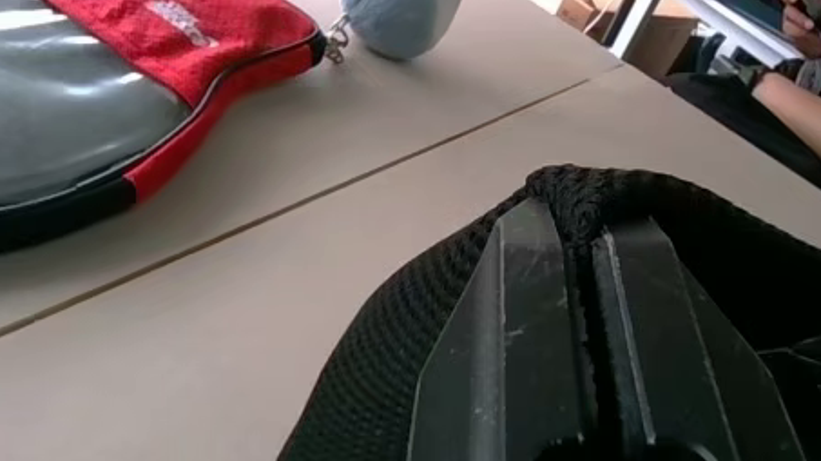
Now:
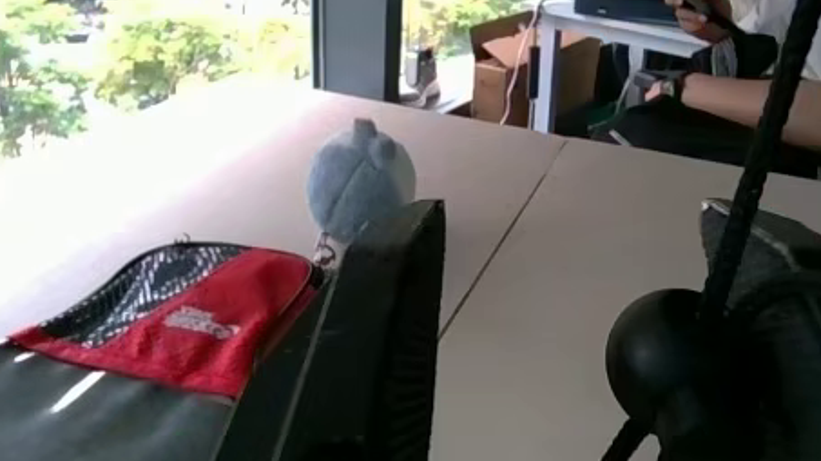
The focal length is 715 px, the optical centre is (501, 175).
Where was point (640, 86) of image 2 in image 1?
[716, 69]
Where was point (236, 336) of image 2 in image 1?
[210, 48]
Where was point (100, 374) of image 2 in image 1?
[60, 17]
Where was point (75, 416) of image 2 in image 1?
[13, 36]
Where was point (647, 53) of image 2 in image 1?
[739, 51]
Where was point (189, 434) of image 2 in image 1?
[116, 101]
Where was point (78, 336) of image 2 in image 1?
out of view
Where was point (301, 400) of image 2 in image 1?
on the gripper
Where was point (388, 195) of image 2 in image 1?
[424, 3]
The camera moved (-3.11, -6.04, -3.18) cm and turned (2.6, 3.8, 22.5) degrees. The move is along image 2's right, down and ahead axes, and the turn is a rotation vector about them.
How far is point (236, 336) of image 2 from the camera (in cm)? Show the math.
Match in image 1: (210, 48)
Lens distortion: small
With the camera's turn undone = (210, 48) rotated by (-2.6, -3.8, -22.5) degrees = (134, 210)
Disparity in y = 210 - 336 = -126 px
Pixels from centre = 210 - 175 = 35 px
Depth = (focal length · move down - pixels from centre · move ahead) / disparity = (715 · (-6.04) - 35 · (-3.18)) / (-126) = (-4318.6 - (-111.3)) / (-126) = -4207.3 / (-126) = 33.4 cm
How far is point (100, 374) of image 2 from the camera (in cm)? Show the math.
Match in image 1: (60, 17)
Lens distortion: too large to triangulate
Estimated depth ≈ 30.1 cm
